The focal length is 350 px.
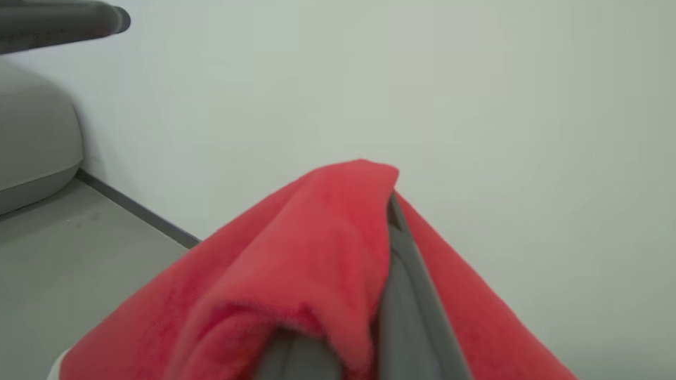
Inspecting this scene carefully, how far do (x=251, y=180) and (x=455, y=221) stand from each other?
0.389 meters

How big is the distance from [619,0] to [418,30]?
19.7 centimetres

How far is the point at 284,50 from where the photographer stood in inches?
20.94

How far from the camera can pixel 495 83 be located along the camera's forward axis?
383 millimetres

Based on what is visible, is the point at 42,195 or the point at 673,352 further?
the point at 42,195

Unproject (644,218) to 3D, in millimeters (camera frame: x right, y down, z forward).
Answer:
(322, 30, 353)

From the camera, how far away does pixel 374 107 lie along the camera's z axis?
481 millimetres

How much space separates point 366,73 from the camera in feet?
1.538

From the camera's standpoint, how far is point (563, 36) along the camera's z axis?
0.328 metres

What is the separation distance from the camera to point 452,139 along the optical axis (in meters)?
0.437

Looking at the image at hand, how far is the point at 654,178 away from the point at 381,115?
1.015ft

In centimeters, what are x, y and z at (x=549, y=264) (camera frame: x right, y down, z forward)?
(26.2, 9.2, 42.7)

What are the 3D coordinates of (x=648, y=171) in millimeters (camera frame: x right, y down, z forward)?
(312, -19, 334)

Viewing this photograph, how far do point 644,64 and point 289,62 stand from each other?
17.19 inches

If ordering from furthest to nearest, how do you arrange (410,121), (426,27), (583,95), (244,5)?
1. (244,5)
2. (410,121)
3. (426,27)
4. (583,95)

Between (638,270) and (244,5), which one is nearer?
(638,270)

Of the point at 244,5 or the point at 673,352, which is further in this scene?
the point at 244,5

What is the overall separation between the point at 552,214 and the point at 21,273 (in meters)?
1.011

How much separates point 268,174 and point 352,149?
0.643ft

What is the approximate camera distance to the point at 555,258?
42.1cm

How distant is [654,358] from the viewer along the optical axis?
39.7 cm

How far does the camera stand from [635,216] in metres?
0.357

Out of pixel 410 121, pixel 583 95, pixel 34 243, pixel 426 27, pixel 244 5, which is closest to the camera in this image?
pixel 583 95
